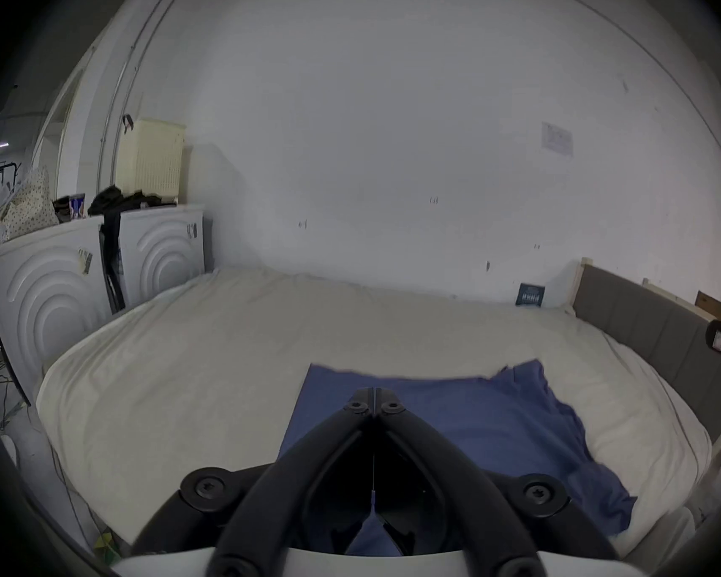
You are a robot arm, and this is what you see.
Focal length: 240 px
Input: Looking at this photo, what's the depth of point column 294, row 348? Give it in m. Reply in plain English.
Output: The distance from the camera to point column 294, row 348 comes out to 0.657 m.
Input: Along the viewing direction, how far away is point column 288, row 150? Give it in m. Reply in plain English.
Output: The camera sees point column 288, row 150 at a depth of 0.996 m.
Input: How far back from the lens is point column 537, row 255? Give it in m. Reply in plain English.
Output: Point column 537, row 255 has a depth from the camera of 1.025 m.
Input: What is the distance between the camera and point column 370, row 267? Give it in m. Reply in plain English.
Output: The camera sees point column 370, row 267 at a depth of 1.183 m.
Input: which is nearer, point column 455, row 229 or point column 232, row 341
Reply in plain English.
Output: Of point column 455, row 229 and point column 232, row 341, the lower depth value goes to point column 232, row 341.
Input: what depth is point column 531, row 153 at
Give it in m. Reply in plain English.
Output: Along the camera's viewing axis, point column 531, row 153 is 0.863 m out.
